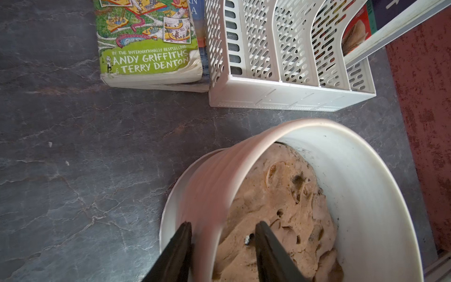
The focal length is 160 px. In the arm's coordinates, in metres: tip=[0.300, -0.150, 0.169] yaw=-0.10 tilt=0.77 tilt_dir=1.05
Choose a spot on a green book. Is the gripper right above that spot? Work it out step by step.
Green book: pixel (149, 55)
Going straight down, the gripper lands at: (185, 198)
Error right in the image ≈ -0.063 m
Error up in the image ≈ 0.182 m
Image right, in the arm's axes = (cos(yaw), sin(yaw)) = (cos(-0.10), sin(-0.10)) = (0.995, -0.100)
Image up, in the arm's axes = (-sin(yaw), cos(yaw)) = (0.100, 0.995)
Move = error right × image right + error up × image up = -0.063 × (0.995, -0.100) + 0.182 × (0.100, 0.995) = (-0.044, 0.187) m
Goal = tip + move = (0.300, -0.150) + (-0.044, 0.187) = (0.256, 0.037) m
Distance to move = √((-0.044)² + 0.187²) = 0.192 m
Lined up (within 0.02 m)? 0.192 ≥ 0.02, so no
